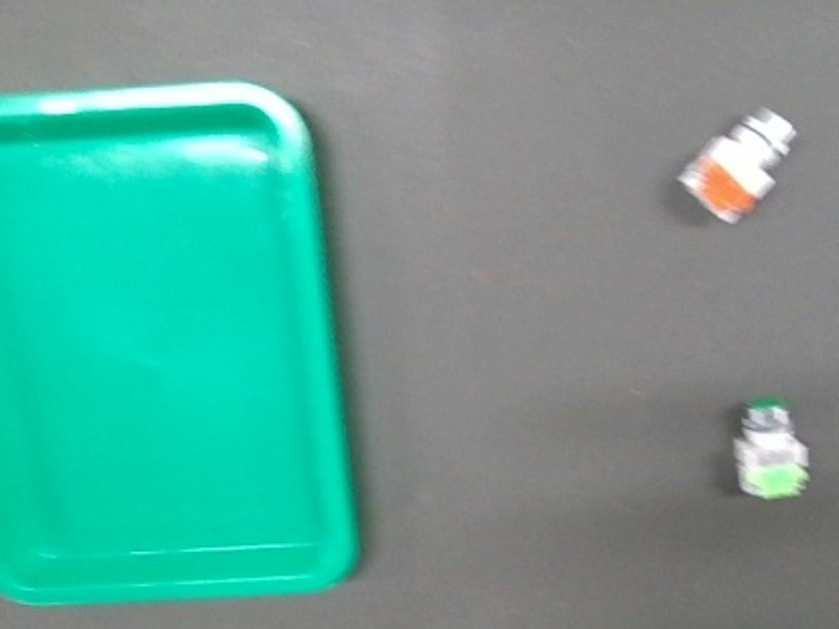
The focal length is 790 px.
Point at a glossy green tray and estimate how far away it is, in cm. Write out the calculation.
Pixel: (110, 261)
Opposite edges: (80, 92), (139, 600)
Size in pixels = √((139 - 80)² + (600 - 92)²) = 511 px
Real size ≈ 33.4 cm
Depth = focal length × real size / size in pixels = 790 × 33.4 / 511 = 51.6 cm
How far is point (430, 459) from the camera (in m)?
0.554
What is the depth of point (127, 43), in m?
0.477
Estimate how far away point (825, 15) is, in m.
0.474
